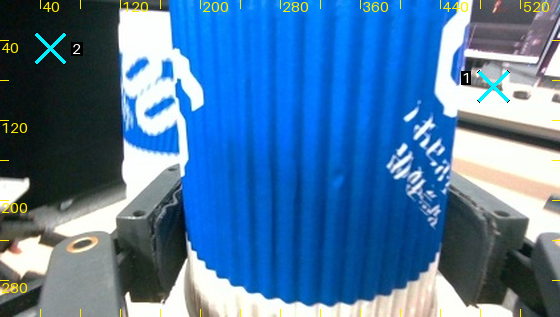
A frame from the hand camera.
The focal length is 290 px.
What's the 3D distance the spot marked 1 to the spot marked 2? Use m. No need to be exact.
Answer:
1.94 m
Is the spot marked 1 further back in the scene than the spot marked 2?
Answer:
yes
